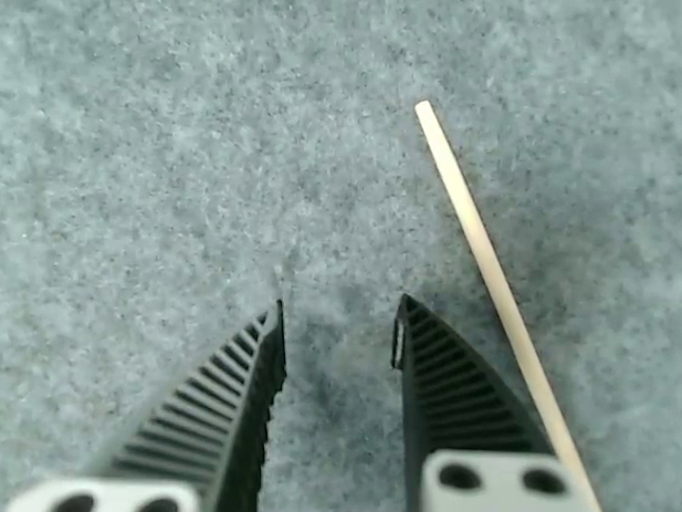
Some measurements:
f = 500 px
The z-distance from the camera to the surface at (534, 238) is 5.7 in.
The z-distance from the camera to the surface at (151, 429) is 3.4 in.
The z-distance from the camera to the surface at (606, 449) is 5.7 in.
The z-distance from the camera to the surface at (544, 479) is 3.0 in.
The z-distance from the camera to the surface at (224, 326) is 5.4 in.
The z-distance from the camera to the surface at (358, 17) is 5.7 in.
